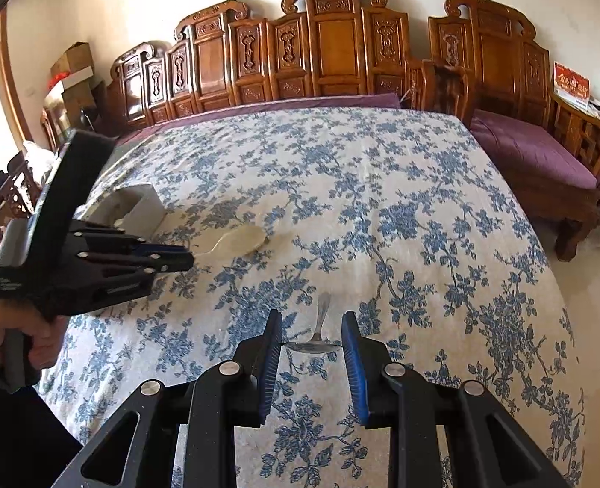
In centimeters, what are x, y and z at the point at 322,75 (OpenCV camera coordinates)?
(9.9, -83.6, 110.6)

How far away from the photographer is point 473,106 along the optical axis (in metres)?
0.562

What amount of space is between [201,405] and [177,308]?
0.213m

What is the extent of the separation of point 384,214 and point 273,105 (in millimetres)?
1070

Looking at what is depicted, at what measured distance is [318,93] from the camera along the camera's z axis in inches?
45.90

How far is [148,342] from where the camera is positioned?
221mm

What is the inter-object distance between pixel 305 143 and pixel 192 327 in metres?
0.383

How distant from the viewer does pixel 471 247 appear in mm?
247

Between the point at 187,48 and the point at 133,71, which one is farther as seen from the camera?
the point at 133,71

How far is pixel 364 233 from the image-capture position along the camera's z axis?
283 millimetres

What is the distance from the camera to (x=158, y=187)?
457 millimetres

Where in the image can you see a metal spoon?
[317,338]

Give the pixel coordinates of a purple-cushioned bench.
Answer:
[535,149]

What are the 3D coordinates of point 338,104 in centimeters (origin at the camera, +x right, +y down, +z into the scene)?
(15.9, -59.5, 100.7)

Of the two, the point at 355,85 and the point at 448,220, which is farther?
the point at 355,85

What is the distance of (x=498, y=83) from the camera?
2.714 feet

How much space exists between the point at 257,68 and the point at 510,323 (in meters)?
1.468

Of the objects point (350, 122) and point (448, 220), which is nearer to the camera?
point (448, 220)

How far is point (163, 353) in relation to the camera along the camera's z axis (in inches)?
8.31
